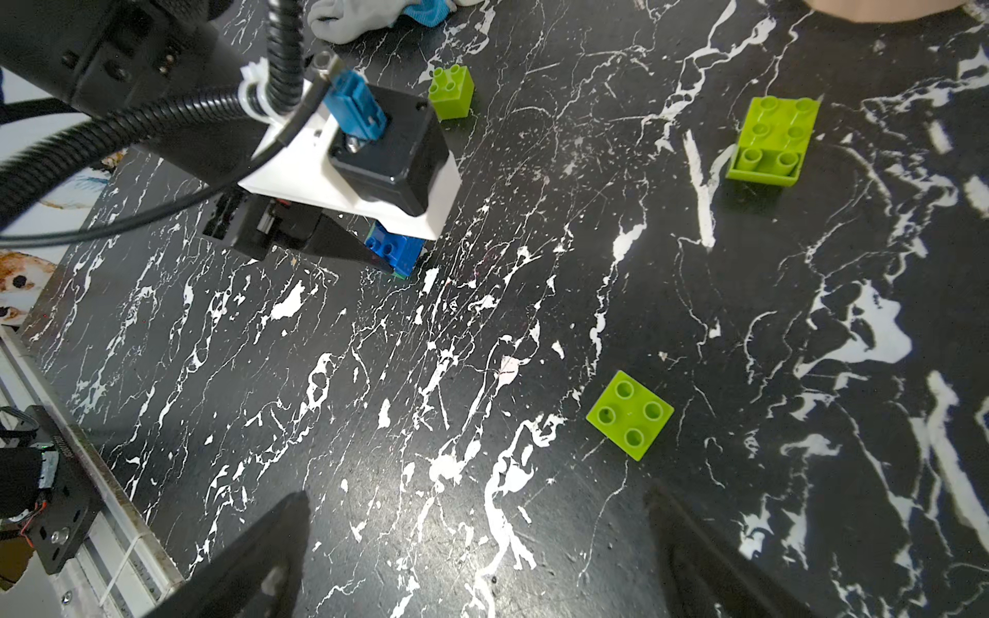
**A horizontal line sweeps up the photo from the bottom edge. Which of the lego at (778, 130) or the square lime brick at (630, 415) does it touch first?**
The square lime brick

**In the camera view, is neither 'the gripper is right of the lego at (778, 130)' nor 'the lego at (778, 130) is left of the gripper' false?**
No

